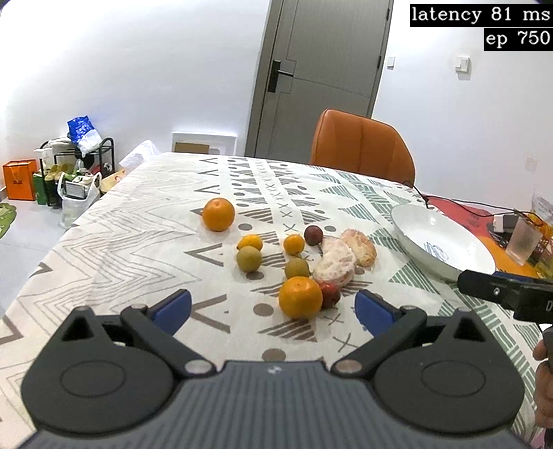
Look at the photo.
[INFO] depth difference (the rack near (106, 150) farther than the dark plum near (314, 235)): 116.1 centimetres
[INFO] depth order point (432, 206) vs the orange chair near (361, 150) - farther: the orange chair near (361, 150)
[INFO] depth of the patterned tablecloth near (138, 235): 27.8 centimetres
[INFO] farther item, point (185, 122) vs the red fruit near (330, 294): point (185, 122)
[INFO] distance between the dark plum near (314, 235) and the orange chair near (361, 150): 73.8 centimetres
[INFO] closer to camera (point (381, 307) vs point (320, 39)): point (381, 307)
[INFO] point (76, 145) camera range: 131.9 centimetres
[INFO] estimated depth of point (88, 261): 22.0 centimetres
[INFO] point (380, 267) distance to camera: 30.9 centimetres
